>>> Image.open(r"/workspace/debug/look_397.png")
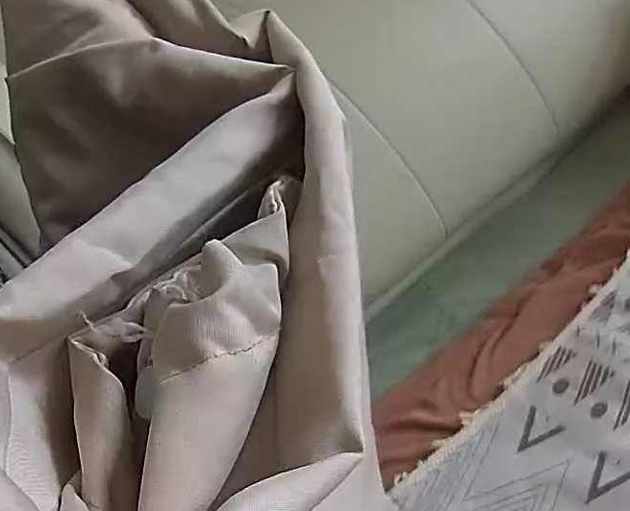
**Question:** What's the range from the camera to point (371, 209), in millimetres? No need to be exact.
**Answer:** The depth is 569 mm.

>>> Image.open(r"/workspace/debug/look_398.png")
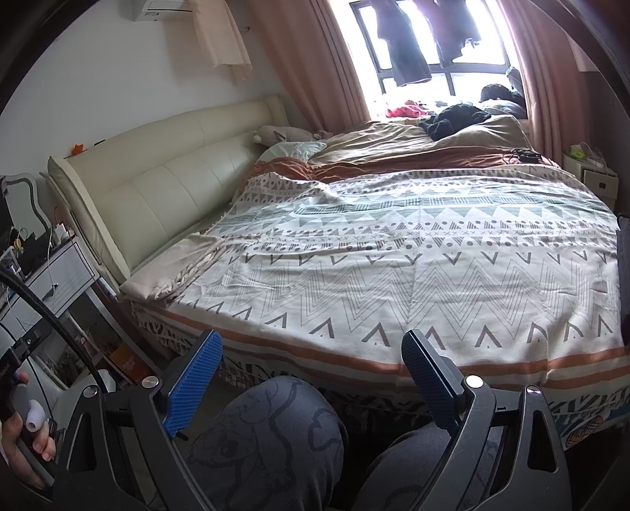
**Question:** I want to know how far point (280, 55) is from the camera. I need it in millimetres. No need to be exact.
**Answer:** Point (280, 55) sits about 1462 mm away.

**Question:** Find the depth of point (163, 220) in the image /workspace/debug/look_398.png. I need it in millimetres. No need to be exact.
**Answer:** It's about 905 mm away.

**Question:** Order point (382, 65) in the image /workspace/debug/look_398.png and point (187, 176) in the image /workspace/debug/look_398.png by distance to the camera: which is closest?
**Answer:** Looks like point (187, 176) in the image /workspace/debug/look_398.png.

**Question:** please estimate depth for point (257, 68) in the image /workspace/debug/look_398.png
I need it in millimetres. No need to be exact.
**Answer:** Maybe 1609 mm.

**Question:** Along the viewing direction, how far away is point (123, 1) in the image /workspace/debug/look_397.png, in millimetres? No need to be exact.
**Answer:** Point (123, 1) in the image /workspace/debug/look_397.png sits about 152 mm away.

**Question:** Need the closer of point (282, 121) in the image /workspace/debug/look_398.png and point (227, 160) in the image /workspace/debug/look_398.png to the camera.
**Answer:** It looks like point (227, 160) in the image /workspace/debug/look_398.png is nearer.

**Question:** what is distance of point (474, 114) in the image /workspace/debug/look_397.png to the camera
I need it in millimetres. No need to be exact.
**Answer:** The depth is 638 mm.

